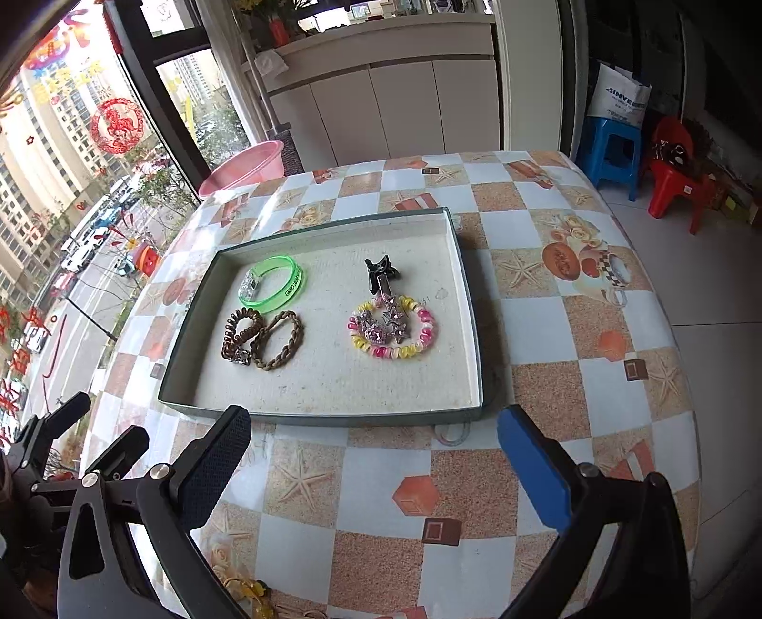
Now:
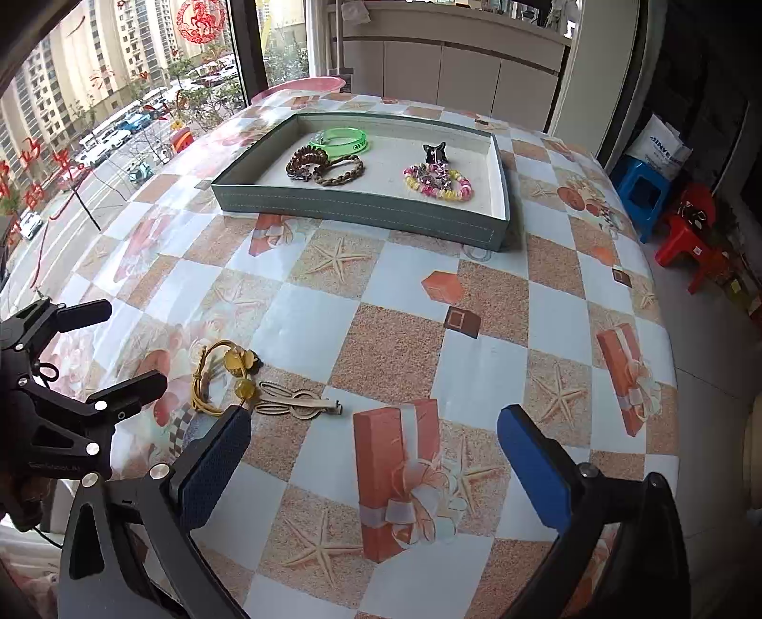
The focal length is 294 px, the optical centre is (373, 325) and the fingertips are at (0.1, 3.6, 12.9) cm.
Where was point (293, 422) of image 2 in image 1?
out of view
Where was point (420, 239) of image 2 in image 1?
[383, 433]
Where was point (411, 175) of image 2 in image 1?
[356, 331]
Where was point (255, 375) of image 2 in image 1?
[270, 598]
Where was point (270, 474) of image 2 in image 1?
out of view
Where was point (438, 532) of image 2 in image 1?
out of view
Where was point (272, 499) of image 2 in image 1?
out of view
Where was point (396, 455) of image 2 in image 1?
out of view
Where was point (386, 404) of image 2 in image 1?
[380, 615]
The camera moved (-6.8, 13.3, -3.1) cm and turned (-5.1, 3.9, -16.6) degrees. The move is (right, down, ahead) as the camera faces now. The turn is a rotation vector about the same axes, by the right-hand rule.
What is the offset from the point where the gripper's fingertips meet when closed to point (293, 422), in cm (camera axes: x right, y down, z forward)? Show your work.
Match in image 1: out of view, so can't triangulate
Estimated depth ≈ 16.7 cm
Right of the camera ≈ -4.9 cm
Down from the camera ≈ 5.9 cm
From the fingertips = (right, down, depth) − fingertips = (-4.9, 5.9, 16.7) − (0.1, 3.6, 12.9) = (-5.0, 2.3, 3.8) cm
Between the fingers? no
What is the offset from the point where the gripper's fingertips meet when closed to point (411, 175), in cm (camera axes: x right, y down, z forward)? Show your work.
Match in image 1: (356, 331)
Lens distortion: too large to triangulate
Estimated depth ≈ 27.7 cm
Right of the camera ≈ 4.0 cm
Down from the camera ≈ -15.7 cm
From the fingertips = (right, down, depth) − fingertips = (4.0, -15.7, 27.7) − (0.1, 3.6, 12.9) = (3.9, -19.3, 14.8) cm
Between the fingers? no
